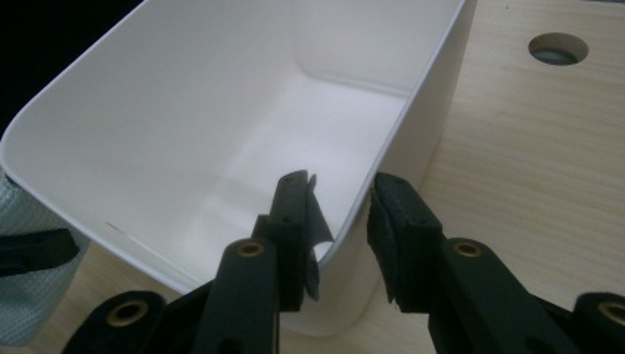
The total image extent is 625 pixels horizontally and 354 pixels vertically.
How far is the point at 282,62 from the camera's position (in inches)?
12.40

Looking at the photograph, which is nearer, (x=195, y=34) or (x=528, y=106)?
(x=195, y=34)

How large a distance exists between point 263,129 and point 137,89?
0.12m

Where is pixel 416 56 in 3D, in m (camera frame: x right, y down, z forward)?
(0.090, -0.104, 0.276)

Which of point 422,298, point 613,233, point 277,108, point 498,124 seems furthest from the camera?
point 277,108

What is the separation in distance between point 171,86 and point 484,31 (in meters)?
0.32

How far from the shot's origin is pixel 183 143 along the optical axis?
250 mm

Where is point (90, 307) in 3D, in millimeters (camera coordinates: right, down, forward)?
(-178, 105, 255)

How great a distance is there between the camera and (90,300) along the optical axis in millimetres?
259

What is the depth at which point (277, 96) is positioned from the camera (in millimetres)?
319

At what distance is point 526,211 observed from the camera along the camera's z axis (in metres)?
0.23

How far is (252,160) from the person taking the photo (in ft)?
0.96

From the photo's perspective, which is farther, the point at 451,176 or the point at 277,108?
the point at 277,108

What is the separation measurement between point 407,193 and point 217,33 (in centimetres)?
22.4

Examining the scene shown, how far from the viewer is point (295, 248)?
0.07 meters

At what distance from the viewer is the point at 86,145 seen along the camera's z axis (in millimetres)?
194

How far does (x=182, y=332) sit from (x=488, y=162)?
0.860 feet

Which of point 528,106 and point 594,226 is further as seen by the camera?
point 528,106

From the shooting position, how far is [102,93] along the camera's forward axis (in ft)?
0.64

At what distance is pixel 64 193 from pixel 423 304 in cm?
19.7

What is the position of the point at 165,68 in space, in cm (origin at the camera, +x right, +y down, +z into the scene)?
(-10.2, -7.6, 22.4)

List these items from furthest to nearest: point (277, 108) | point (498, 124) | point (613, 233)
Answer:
point (277, 108)
point (498, 124)
point (613, 233)

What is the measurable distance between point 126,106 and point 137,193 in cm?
6.2
